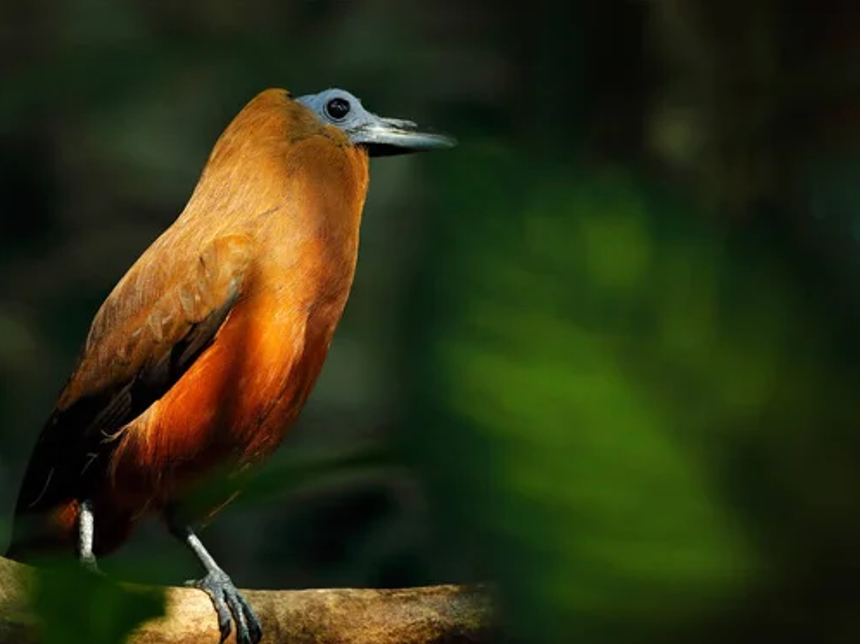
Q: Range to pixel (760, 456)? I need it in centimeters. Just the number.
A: 46.6
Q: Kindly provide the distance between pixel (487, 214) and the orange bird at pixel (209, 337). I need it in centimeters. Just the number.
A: 62.9
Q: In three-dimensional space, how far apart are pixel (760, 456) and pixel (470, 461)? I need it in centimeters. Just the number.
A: 6.3
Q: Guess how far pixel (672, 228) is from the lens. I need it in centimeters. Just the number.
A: 47.3
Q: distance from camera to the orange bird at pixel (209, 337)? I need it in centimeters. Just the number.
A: 109.8
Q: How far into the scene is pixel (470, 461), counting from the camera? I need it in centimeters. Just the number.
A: 47.4
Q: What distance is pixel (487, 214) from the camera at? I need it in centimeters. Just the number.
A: 47.7
